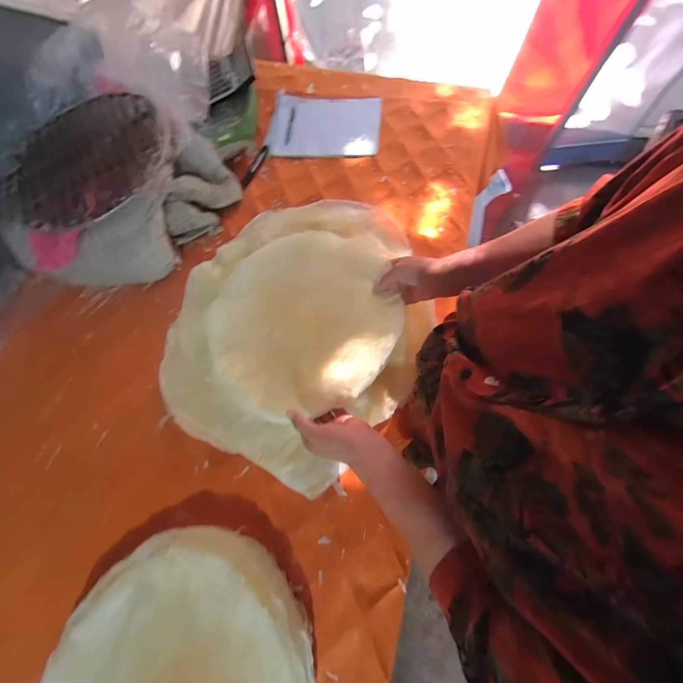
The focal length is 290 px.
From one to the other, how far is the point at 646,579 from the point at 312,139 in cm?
96.0

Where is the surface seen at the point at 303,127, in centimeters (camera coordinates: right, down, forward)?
(-10.5, -58.4, 80.2)

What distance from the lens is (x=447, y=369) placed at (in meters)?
0.31

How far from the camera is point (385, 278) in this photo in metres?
0.51

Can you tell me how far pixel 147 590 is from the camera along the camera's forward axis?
0.45 m

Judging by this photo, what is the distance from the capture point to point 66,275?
24.02 inches

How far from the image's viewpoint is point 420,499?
35.6cm

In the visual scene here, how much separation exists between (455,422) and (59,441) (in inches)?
28.49

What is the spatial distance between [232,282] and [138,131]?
1.364 feet

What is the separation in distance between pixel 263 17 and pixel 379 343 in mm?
1857

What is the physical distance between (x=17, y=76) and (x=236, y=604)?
1.13 meters

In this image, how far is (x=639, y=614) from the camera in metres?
0.13

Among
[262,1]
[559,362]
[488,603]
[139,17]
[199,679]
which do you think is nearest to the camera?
[559,362]

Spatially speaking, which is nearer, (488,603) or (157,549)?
(488,603)

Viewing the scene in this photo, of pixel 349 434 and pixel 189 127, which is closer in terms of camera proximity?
pixel 349 434

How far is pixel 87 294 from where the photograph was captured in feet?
2.17

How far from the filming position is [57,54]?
2.122 ft

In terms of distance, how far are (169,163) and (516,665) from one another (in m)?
0.96

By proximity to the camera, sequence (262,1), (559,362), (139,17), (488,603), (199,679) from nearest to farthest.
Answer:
(559,362)
(488,603)
(199,679)
(139,17)
(262,1)

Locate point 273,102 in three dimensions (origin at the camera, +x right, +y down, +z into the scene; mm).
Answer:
(-199, -695, 852)

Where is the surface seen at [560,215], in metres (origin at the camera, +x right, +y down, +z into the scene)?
(0.283, -0.162, 0.379)

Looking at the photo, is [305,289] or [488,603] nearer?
[488,603]

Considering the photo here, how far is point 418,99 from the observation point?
80.7 cm
